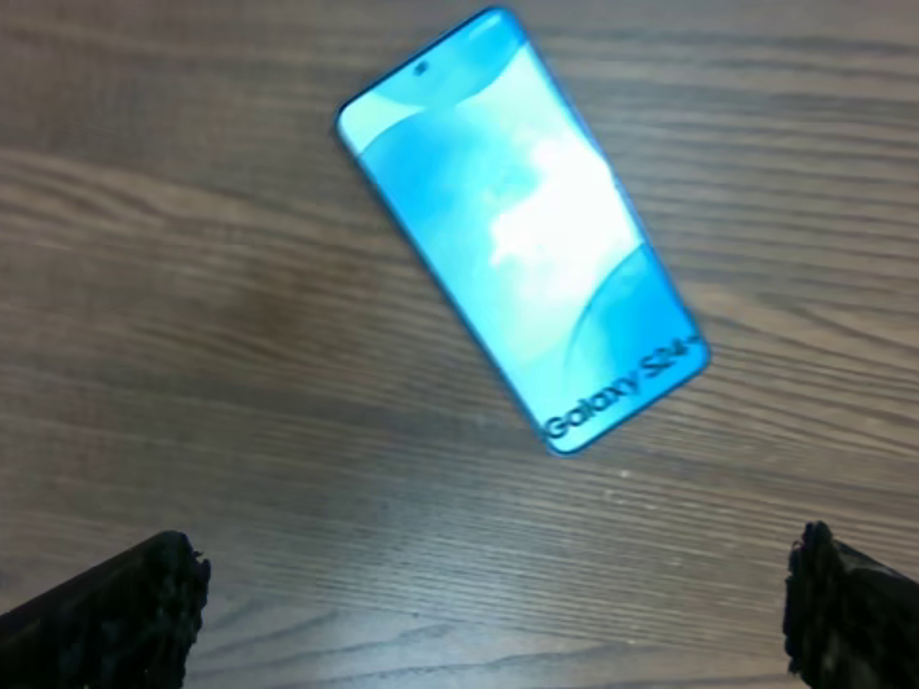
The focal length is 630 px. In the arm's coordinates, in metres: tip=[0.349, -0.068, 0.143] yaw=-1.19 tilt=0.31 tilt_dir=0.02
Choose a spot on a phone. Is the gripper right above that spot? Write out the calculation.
Phone: at (464, 133)
Where the gripper would land: (455, 366)
Gap right in the image: about 0.003 m
Gap up in the image: about 0.087 m
Image right, in the arm's axes = (cos(yaw), sin(yaw)) = (cos(-1.19), sin(-1.19)) = (0.372, -0.928)
Image up, in the arm's axes = (-sin(yaw), cos(yaw)) = (0.928, 0.372)
Move = gap right * image right + gap up * image up = 0.003 * (0.372, -0.928) + 0.087 * (0.928, 0.372) = (0.082, 0.030) m
Target = tip + move = (0.349, -0.068) + (0.082, 0.030) = (0.431, -0.038) m
Length of the move = sqrt(0.082^2 + 0.030^2) = 0.087 m
Lined up (within 0.02 m)? 0.087 >= 0.02, so no
